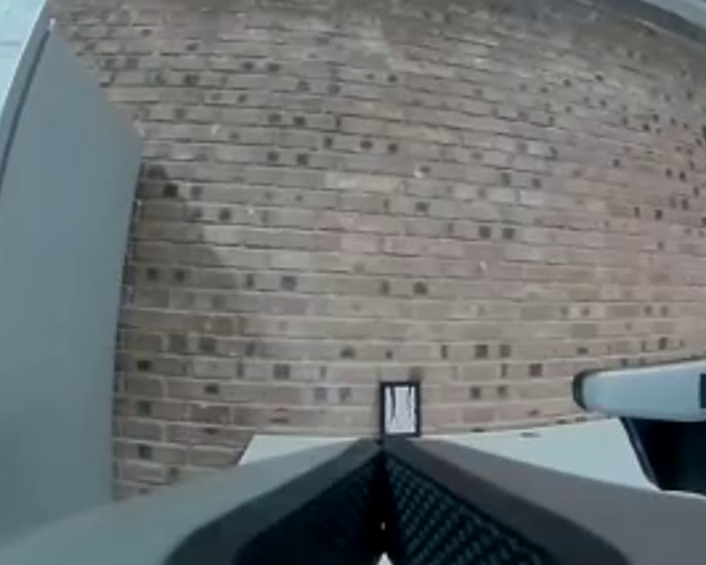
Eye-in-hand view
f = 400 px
is the surface at (115, 401) more distant from the lens than the surface at (542, 62)
(a) No (b) Yes
a
In this photo, does the surface at (537, 67) lie less than 2.5ft from the point the shot was taken from?
(a) Yes (b) No
b
Please report the distance between the lens and the surface at (290, 120).
(a) 2ft (b) 8ft (c) 1ft (d) 4ft
d
depth from camera for the surface at (646, 242)
(a) 17ft (b) 4ft (c) 7ft (d) 11ft
b
Please determine whether the surface at (112, 309) is closer to the camera than the surface at (680, 165).
(a) Yes (b) No
a
How far does the surface at (537, 67) sit from the surface at (115, 401)?
(a) 22ft (b) 9ft (c) 6ft (d) 14ft
c
Measure the straight-line distance from the surface at (112, 309) to the surface at (542, 62).
(a) 8ft (b) 5ft (c) 11ft (d) 16ft
b
